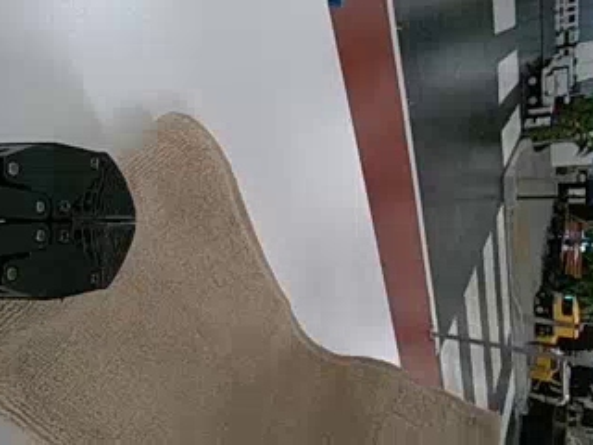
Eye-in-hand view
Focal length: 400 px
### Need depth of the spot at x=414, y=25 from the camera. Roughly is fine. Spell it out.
three hundred two centimetres

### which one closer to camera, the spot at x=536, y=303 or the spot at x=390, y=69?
the spot at x=390, y=69

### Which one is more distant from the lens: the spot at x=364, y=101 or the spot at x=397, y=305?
the spot at x=397, y=305

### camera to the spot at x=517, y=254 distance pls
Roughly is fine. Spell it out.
seven hundred seven centimetres

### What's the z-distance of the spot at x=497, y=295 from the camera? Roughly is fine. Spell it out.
five hundred eighty-one centimetres

